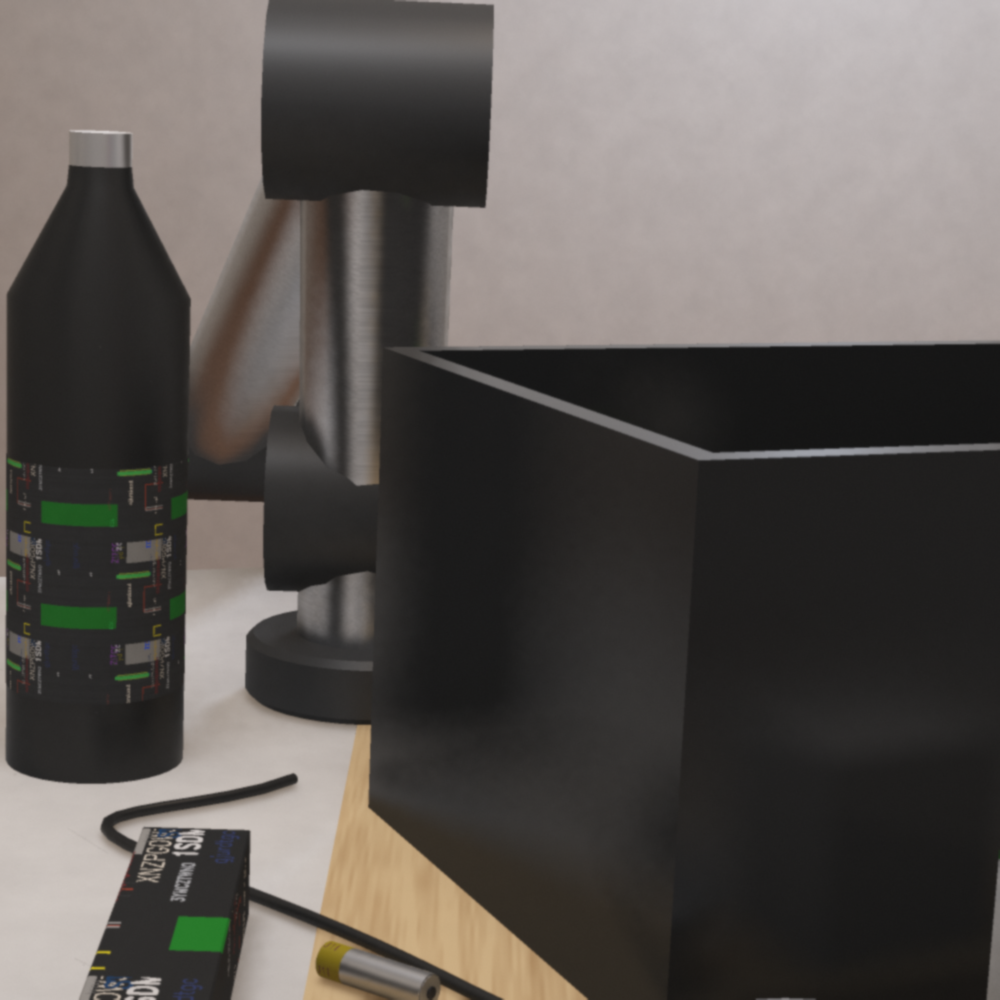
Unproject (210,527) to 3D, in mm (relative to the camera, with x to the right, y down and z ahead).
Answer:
(-592, 56, 4682)

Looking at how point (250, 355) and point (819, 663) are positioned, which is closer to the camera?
point (819, 663)

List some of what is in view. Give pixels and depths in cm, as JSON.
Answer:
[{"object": "battery", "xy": [375, 973], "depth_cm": 86.4}]

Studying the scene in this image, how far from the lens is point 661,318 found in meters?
4.488

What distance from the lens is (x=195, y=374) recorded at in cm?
145.8

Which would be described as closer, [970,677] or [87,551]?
[970,677]

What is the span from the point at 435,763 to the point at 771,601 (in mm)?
254

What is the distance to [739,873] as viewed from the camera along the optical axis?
818 millimetres

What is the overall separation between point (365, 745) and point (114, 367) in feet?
0.809

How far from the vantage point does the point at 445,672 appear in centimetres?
99.4

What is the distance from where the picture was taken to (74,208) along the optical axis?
1083 mm

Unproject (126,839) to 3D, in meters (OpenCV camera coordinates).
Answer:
(-0.165, 0.150, 1.015)

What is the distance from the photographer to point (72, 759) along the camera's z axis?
110.8cm

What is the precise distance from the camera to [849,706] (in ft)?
2.702

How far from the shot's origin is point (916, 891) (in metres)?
0.852

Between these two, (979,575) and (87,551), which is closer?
(979,575)

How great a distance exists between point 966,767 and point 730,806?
0.100 m

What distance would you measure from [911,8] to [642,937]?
372.7 cm
